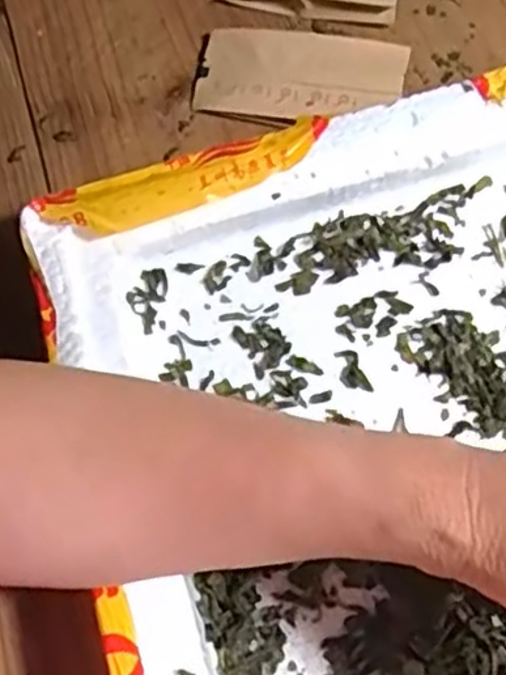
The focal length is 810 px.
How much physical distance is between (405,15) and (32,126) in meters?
0.216

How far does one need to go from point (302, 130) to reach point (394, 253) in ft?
0.232

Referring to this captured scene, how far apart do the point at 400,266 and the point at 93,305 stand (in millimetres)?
139

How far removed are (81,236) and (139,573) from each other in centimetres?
14.6

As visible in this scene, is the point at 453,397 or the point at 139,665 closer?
the point at 139,665

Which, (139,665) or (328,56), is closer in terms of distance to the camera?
(139,665)

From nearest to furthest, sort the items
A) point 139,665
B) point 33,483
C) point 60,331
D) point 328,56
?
point 33,483 < point 139,665 < point 60,331 < point 328,56

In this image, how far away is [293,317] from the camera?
369mm

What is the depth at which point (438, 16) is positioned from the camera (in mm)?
450

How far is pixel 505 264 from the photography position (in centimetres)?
37.2

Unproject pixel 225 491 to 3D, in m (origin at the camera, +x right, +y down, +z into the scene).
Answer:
(-0.009, 0.048, 0.265)

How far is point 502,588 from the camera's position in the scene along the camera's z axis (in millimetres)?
244

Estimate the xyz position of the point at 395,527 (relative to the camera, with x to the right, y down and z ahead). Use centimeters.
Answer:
(4.3, 5.7, 25.3)

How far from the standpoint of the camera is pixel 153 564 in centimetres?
28.5

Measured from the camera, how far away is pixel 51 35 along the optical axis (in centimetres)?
44.1

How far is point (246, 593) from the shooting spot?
0.326 m

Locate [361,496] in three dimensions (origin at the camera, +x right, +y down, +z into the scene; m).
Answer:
(0.033, 0.048, 0.252)

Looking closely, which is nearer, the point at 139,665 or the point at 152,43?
the point at 139,665

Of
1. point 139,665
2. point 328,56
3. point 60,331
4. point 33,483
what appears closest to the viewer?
point 33,483

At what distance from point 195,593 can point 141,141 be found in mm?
225

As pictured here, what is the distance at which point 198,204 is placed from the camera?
355 mm

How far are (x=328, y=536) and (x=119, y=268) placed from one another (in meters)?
0.159

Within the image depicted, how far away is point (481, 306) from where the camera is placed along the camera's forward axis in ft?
1.197
